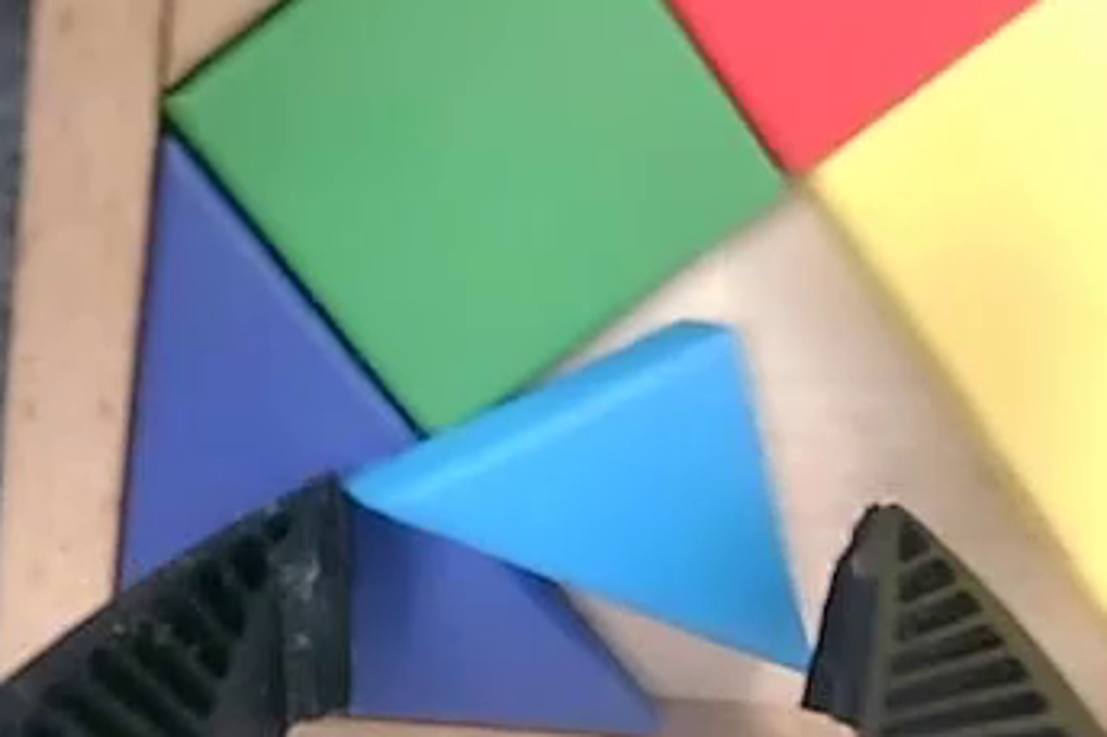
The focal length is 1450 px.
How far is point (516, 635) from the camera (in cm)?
12.7
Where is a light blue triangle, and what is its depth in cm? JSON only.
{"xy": [625, 500], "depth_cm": 12.1}
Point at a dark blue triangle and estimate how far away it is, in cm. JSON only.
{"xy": [230, 436], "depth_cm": 11.9}
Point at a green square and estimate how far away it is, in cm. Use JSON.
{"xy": [465, 123], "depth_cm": 11.4}
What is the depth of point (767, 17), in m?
0.115
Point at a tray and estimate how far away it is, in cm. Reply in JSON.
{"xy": [111, 14], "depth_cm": 10.8}
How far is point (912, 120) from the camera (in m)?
0.119
